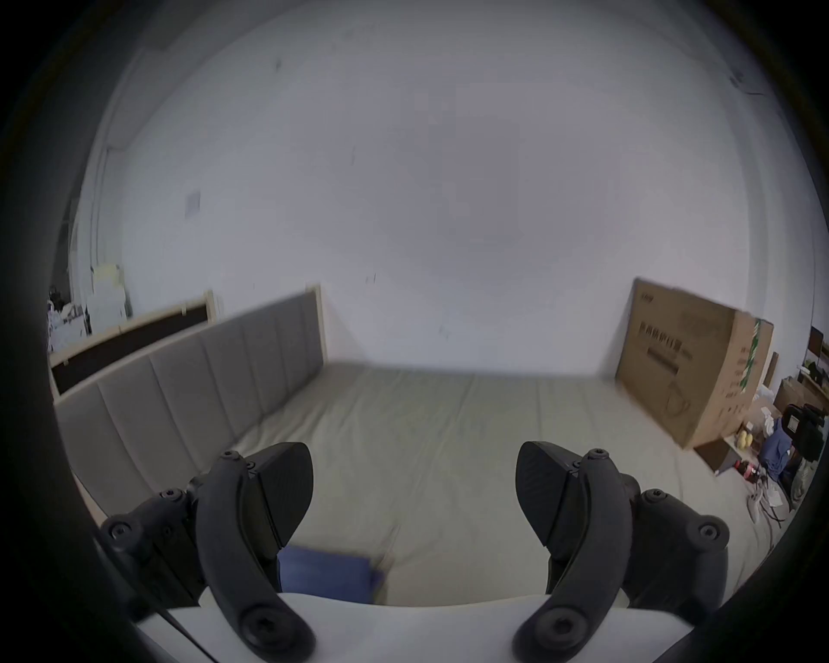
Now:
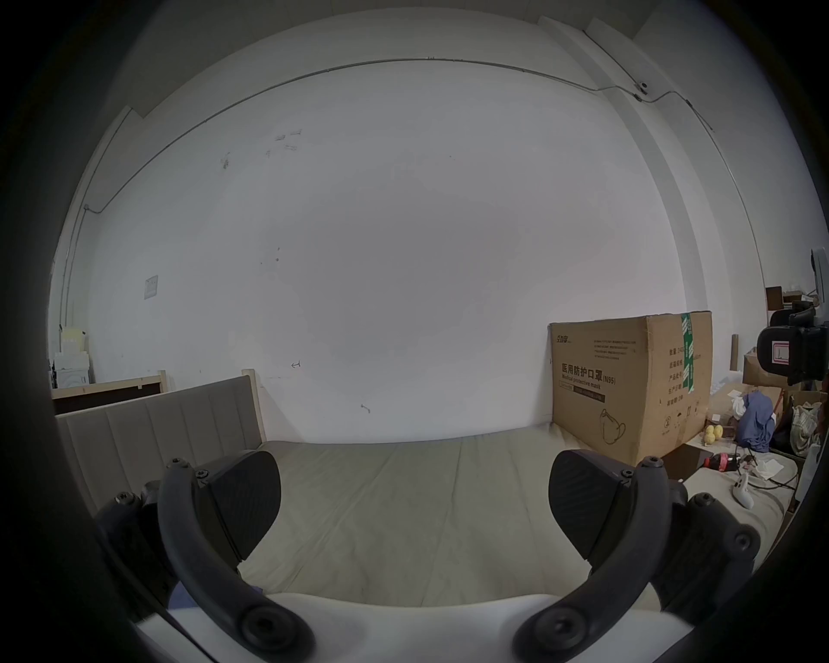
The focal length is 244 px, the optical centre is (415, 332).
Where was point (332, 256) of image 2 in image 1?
[420, 164]
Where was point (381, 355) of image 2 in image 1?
[469, 279]
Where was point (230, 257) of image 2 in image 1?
[291, 162]
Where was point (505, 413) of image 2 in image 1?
[578, 359]
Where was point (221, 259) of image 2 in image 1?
[279, 166]
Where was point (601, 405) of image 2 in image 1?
[672, 377]
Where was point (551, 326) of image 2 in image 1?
[636, 281]
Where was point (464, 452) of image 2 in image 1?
[540, 392]
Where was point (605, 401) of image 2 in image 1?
[677, 373]
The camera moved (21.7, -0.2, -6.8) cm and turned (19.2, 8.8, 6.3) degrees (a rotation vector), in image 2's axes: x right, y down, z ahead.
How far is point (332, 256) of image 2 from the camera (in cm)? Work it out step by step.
In image 1: (420, 164)
Lens distortion: too large to triangulate
Depth ≈ 111.9 cm
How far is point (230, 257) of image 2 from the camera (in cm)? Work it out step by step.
In image 1: (291, 162)
Lens distortion: too large to triangulate
Depth ≈ 112.0 cm
